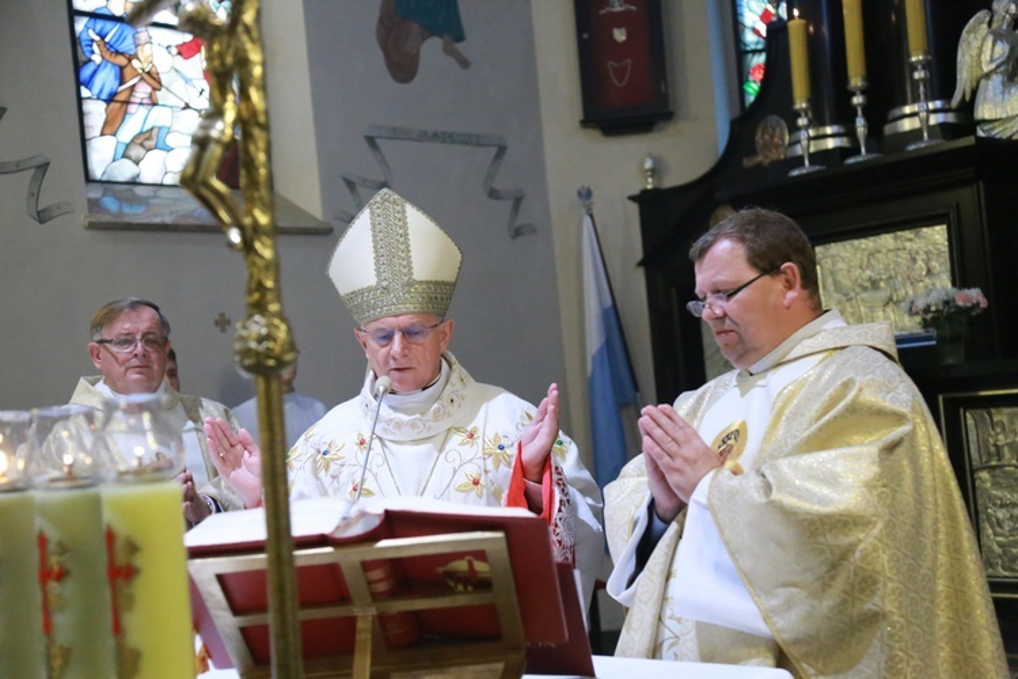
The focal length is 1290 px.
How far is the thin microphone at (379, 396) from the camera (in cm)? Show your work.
Edge pixels: (383, 375), (360, 500)
Physical size parallel to the image plane ≈ 37.2 cm
Size in pixels = sqrt((383 - 360)^2 + (500 - 375)^2) = 127 px
Distance from the camera = focal length * physical size / size in pixels = 1290 * 37.2 / 127 = 377.9 cm
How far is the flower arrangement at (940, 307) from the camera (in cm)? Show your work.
Edge pixels: (909, 316), (986, 297)
Physical size parallel to the image plane ≈ 36.0 cm
Size in pixels = sqrt((986 - 909)^2 + (316 - 297)^2) = 79 px
Distance from the camera = focal length * physical size / size in pixels = 1290 * 36.0 / 79 = 587.8 cm
